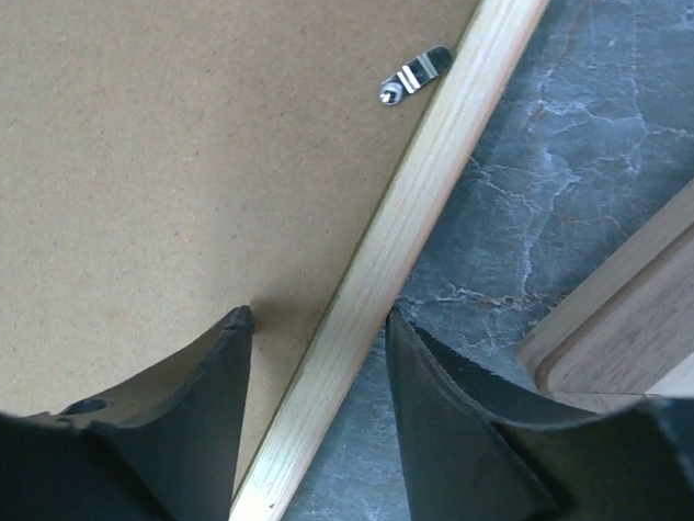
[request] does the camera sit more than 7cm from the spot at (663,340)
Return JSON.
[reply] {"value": true}
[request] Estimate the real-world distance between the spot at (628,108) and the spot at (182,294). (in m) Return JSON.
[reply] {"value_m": 0.149}
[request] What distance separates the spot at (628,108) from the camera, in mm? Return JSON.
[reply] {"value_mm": 144}
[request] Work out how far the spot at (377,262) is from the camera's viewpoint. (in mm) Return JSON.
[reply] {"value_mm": 131}
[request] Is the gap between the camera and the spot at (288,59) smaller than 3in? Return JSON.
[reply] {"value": false}
